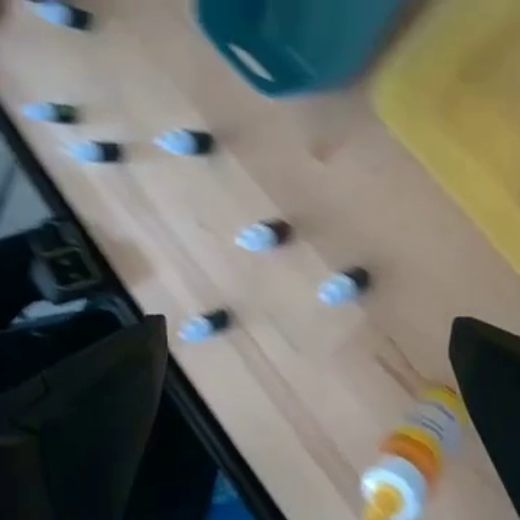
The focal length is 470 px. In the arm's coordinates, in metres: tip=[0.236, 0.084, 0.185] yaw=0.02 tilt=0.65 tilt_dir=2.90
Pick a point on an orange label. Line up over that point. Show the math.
Orange label: pixel (409, 455)
Where the gripper would land: (494, 235)
Offset right in the image ≈ -0.015 m
Offset up in the image ≈ -0.103 m
Image right, in the arm's axes = (cos(yaw), sin(yaw)) = (cos(0.02), sin(0.02)) = (1.000, 0.020)
Image up, in the arm's axes = (-sin(yaw), cos(yaw)) = (-0.020, 1.000)
Move = offset right × image right + offset up × image up = -0.015 × (1.000, 0.020) + (-0.103) × (-0.020, 1.000) = (-0.013, -0.103) m
New position = tip + move = (0.236, 0.084) + (-0.013, -0.103) = (0.223, -0.019) m
Distance to move = √((-0.013)² + (-0.103)²) = 0.104 m
Lined up already (within 0.02 m)? 0.104 ≥ 0.02, so no
